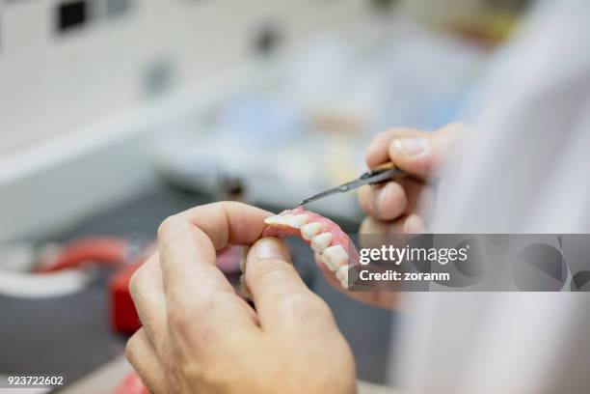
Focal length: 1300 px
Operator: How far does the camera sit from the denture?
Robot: Approximately 66.3 cm
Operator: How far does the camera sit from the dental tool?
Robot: Approximately 71.9 cm
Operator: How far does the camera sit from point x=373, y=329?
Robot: Approximately 87.1 cm
